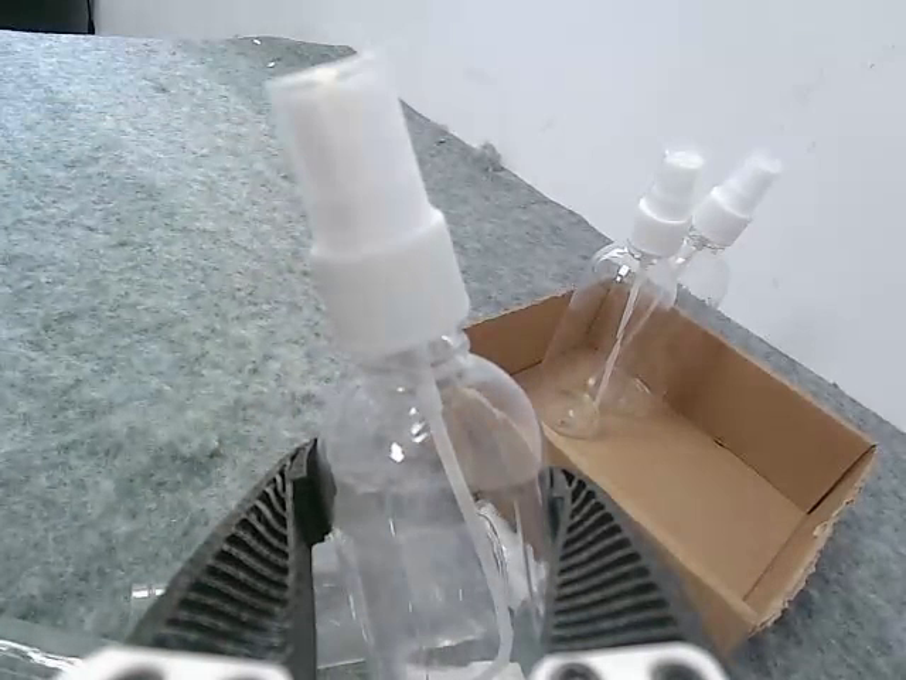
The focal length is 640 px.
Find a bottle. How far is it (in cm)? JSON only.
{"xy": [627, 286], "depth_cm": 28.1}
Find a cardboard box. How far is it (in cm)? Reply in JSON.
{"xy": [738, 475], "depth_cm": 34.1}
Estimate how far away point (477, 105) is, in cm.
61.2
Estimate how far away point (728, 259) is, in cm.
48.5
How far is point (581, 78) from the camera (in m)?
0.53
